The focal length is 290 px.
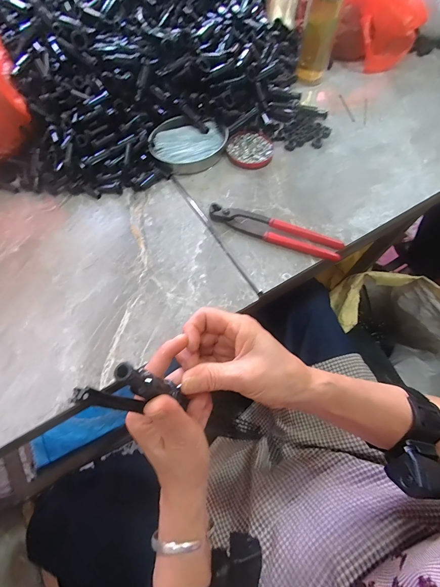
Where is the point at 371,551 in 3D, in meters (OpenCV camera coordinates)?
(0.159, 0.270, 0.305)

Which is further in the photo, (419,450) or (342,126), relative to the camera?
(342,126)

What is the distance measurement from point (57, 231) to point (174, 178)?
198mm

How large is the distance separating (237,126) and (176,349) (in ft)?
1.442

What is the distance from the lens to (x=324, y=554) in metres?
0.322

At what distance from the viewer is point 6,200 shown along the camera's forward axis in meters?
0.444

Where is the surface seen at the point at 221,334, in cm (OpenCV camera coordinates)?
(0.1, 3.9, 27.6)

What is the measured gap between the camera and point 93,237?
1.390ft

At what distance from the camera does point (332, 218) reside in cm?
46.1

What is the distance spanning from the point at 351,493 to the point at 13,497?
877 millimetres

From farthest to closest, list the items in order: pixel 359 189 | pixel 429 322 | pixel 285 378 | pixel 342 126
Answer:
pixel 429 322, pixel 342 126, pixel 359 189, pixel 285 378

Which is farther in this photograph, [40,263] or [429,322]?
[429,322]

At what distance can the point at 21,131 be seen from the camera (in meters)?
0.450

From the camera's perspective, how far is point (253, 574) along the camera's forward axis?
26.7 centimetres

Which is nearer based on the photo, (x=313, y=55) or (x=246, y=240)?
(x=246, y=240)

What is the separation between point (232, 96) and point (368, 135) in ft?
0.863

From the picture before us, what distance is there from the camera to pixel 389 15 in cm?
58.0

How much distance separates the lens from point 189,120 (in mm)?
502

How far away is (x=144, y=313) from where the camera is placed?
0.373m

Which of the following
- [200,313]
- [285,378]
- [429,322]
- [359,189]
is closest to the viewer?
[285,378]

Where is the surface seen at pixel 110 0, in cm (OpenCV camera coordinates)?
(-19.4, -51.9, 51.7)

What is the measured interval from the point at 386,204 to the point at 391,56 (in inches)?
15.73

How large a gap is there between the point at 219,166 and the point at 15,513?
3.258 feet
